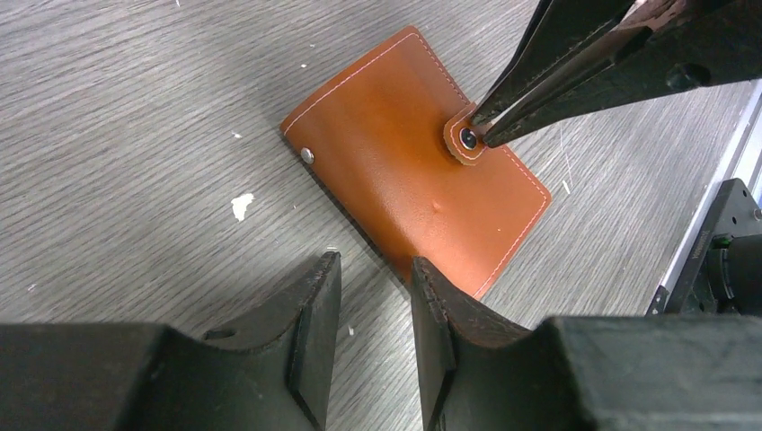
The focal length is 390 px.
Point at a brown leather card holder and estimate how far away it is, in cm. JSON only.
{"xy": [446, 199], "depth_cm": 16.0}
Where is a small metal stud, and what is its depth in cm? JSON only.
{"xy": [308, 156], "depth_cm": 14.7}
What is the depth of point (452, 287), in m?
0.107
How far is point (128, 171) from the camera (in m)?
0.127
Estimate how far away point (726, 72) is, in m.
0.088
